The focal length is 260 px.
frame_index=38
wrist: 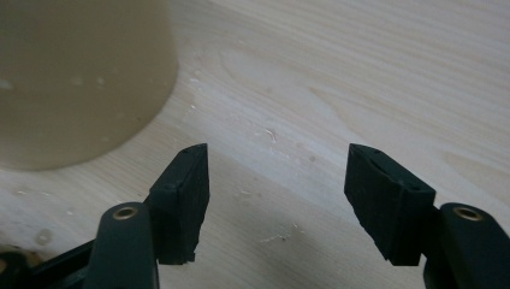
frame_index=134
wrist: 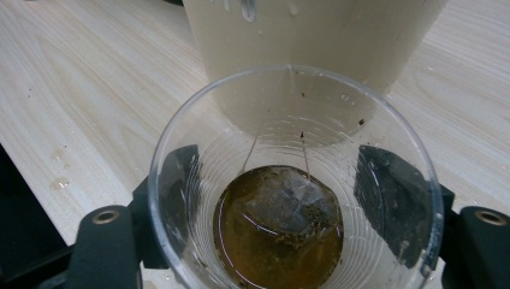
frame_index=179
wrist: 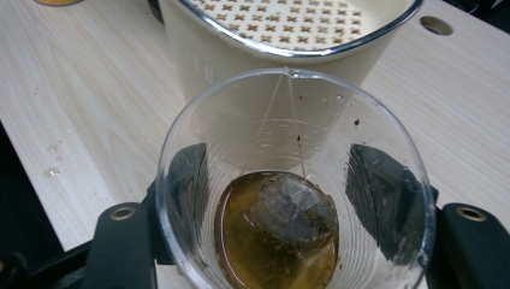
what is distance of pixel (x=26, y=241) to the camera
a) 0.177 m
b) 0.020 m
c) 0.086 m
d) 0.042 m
a
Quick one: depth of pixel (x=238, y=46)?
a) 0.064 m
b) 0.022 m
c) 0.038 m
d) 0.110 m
d
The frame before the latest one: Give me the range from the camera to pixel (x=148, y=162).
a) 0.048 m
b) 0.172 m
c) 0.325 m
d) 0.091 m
b
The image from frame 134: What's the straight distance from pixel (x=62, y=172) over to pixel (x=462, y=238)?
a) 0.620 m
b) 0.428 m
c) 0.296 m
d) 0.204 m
d
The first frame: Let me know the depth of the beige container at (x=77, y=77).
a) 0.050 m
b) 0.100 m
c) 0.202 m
b
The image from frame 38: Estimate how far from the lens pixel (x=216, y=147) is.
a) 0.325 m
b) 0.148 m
b
